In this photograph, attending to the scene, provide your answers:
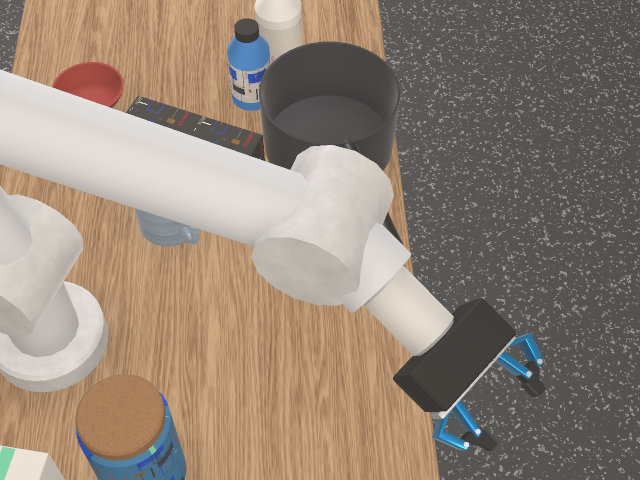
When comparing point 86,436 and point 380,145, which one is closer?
point 86,436

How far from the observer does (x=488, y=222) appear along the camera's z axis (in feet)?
7.47

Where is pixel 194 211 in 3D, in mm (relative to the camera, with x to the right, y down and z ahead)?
(-101, -23, 747)

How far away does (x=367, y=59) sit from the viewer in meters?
1.16

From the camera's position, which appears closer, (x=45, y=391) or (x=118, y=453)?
(x=118, y=453)

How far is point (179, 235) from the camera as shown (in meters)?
1.09

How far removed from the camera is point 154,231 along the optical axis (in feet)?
3.54

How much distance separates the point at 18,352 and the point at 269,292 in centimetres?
28.0

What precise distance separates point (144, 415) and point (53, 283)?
165 millimetres

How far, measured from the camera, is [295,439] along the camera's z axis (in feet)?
3.15

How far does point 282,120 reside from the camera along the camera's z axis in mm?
1208

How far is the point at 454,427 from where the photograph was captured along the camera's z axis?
6.466 feet

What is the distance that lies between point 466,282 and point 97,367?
1309 mm

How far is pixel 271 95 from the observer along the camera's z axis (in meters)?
1.17

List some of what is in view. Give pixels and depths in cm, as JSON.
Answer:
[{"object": "jar", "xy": [129, 431], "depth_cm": 80.7}, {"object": "pot", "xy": [329, 104], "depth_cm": 122.4}]

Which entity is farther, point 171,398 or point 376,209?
point 171,398

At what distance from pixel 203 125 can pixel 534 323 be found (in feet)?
4.10

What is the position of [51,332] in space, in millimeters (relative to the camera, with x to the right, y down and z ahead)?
(-275, 95, 948)
